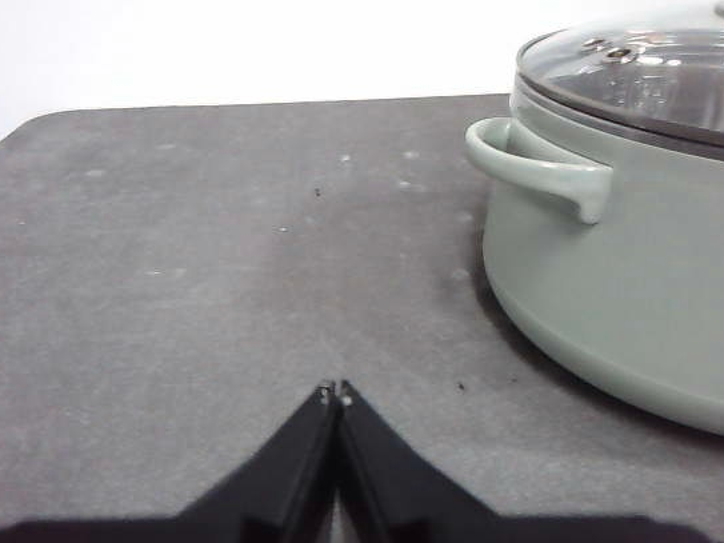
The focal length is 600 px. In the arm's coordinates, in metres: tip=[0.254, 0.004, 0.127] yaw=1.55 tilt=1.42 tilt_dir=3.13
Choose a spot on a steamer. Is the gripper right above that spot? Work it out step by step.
Steamer: pixel (624, 263)
Spot straight below the gripper: below the image
Gap right in the image ≈ 0.116 m
Gap up in the image ≈ 0.113 m
Image right, in the arm's axes = (cos(yaw), sin(yaw)) = (cos(1.55), sin(1.55)) = (0.021, 1.000)
Image up, in the arm's axes = (-sin(yaw), cos(yaw)) = (-1.000, 0.021)
Move = gap right × image right + gap up × image up = 0.116 × (0.021, 1.000) + 0.113 × (-1.000, 0.021) = (-0.111, 0.118) m
Goal = tip + move = (0.254, 0.004) + (-0.111, 0.118) = (0.143, 0.122) m
Distance to move = √((-0.111)² + 0.118²) = 0.162 m
Lined up (within 0.02 m)? 0.162 ≥ 0.02, so no
